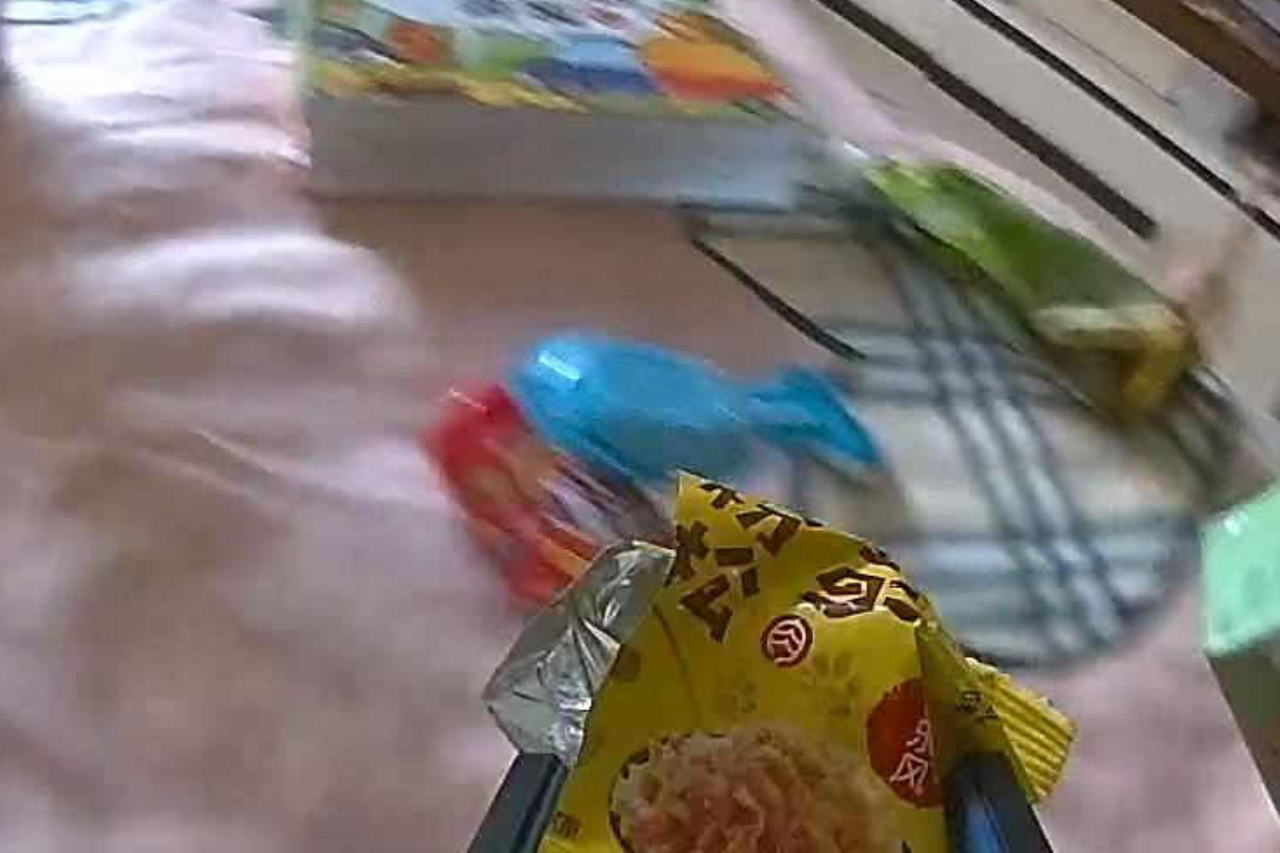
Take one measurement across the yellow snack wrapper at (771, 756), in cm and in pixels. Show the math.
True span: about 3.8 cm
Edge pixels: (595, 692), (946, 820)
Span in pixels = sqrt((946 - 595)^2 + (820 - 692)^2) = 374 px
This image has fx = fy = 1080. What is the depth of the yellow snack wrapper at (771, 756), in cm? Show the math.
Distance from the camera = focal length * true span / span in pixels = 1080 * 3.8 / 374 = 11.0 cm
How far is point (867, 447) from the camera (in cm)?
27.0
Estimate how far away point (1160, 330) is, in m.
0.292
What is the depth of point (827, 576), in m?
0.113
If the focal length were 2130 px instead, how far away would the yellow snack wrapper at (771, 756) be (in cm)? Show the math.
Distance from the camera = focal length * true span / span in pixels = 2130 * 3.8 / 374 = 21.6 cm
